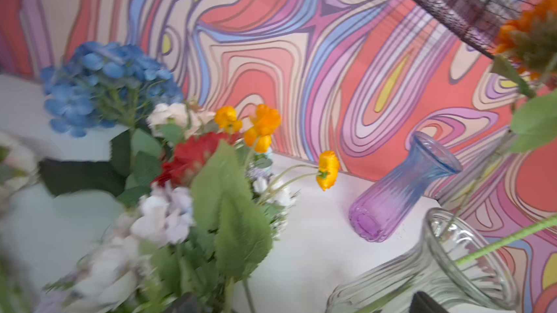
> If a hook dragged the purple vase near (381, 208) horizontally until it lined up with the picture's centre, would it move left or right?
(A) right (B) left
(B) left
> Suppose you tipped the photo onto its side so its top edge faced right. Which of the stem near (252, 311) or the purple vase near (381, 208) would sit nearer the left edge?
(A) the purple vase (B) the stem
(B) the stem
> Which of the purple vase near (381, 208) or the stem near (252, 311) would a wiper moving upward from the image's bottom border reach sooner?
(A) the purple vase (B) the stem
(B) the stem
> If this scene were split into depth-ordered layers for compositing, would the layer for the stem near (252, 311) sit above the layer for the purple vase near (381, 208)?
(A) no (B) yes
(B) yes
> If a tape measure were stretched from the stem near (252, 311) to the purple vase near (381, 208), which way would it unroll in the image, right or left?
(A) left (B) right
(B) right
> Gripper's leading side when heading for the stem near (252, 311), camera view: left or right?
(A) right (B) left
(B) left
